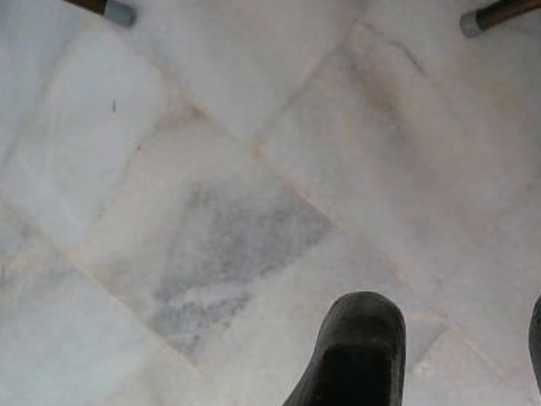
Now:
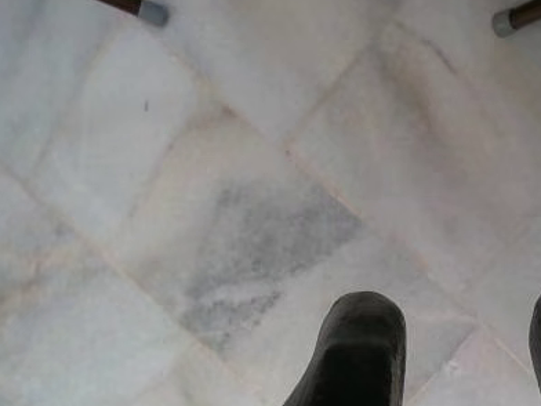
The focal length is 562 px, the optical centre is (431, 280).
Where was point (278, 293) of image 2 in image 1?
[248, 295]
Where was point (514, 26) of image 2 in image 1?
[481, 27]
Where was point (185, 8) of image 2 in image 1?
[153, 9]
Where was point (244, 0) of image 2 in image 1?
[213, 1]
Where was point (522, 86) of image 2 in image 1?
[491, 86]
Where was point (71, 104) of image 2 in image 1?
[36, 105]
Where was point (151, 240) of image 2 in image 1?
[119, 243]
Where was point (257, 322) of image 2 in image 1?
[227, 324]
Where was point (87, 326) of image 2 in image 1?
[54, 330]
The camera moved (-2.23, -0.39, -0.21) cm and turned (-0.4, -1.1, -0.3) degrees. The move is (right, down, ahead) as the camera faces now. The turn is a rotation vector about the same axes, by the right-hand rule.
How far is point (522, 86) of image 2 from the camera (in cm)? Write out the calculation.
Match in image 1: (491, 86)
Lens distortion: small
With the camera's turn undone = (491, 86) rotated by (0.4, 1.1, 0.3) degrees = (503, 82)
Shift in x = 503 - 522 = -19 px
Pixels from centre = 503 - 431 = 72 px
Depth = (focal length * move right - pixels from centre * move ahead) / shift = (562 * (-2.23) - 72 * (-0.21)) / (-19) = (-1253.26 - (-15.12)) / (-19) = -1238.14 / (-19) = 65.2 cm
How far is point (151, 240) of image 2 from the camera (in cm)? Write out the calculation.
Match in image 1: (119, 243)
Lens distortion: small
With the camera's turn undone = (119, 243) rotated by (0.4, 1.1, 0.3) degrees = (133, 238)
Shift in x = 133 - 151 = -18 px
Pixels from centre = 133 - 431 = -298 px
Depth = (focal length * move right - pixels from centre * move ahead) / shift = (562 * (-2.23) - (-298) * (-0.21)) / (-18) = (-1253.26 - 62.58) / (-18) = -1315.84 / (-18) = 73.1 cm
